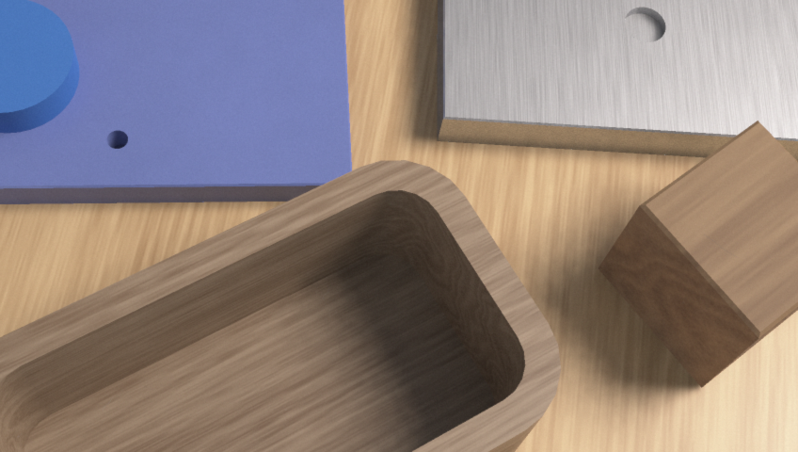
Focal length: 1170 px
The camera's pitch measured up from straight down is 25 deg.
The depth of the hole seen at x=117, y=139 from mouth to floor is 8 mm.
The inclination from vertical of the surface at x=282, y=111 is 90 deg.
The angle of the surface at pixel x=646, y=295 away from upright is 0 deg.
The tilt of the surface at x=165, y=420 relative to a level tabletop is 0 deg.
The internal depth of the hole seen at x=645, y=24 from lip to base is 3 mm.
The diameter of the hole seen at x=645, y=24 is 12 mm.
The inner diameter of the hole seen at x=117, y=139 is 6 mm.
